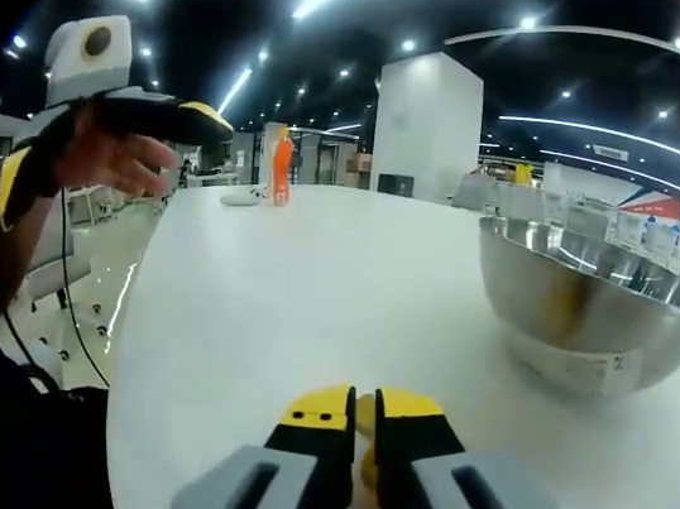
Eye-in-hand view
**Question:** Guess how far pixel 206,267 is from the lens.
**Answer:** Approximately 290 mm.

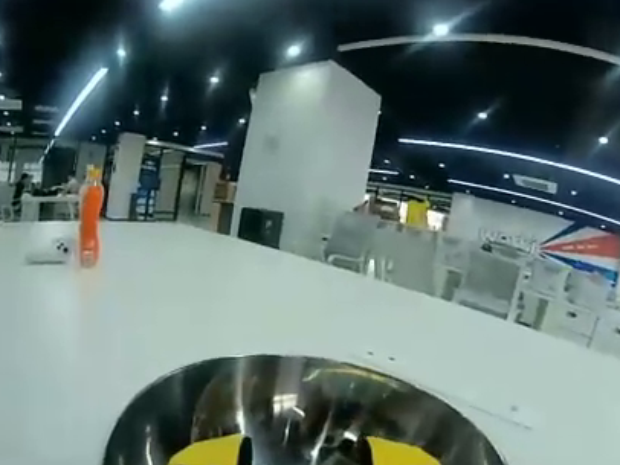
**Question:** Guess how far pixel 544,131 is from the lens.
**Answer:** Approximately 3358 mm.

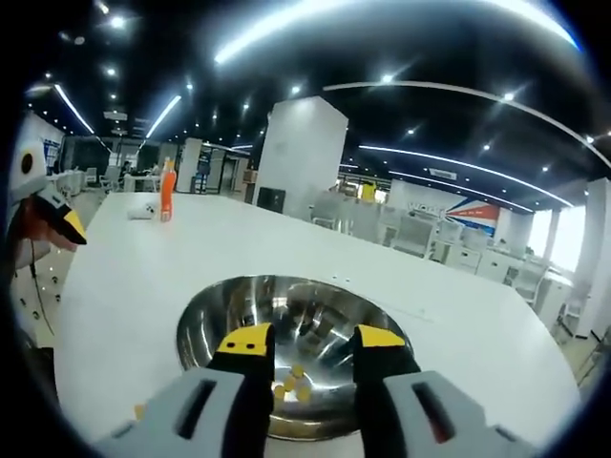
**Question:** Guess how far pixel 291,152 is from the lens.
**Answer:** Approximately 3078 mm.

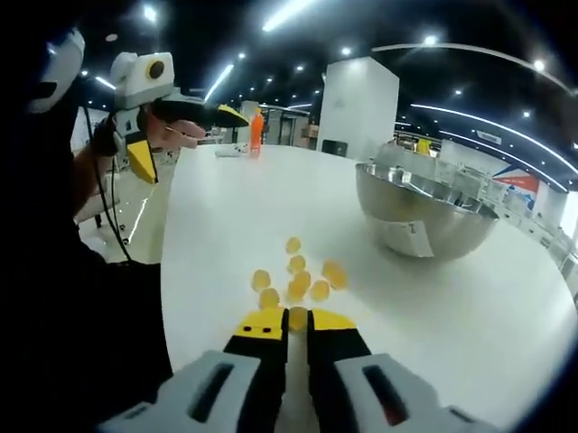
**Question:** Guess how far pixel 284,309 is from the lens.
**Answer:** Approximately 106 mm.

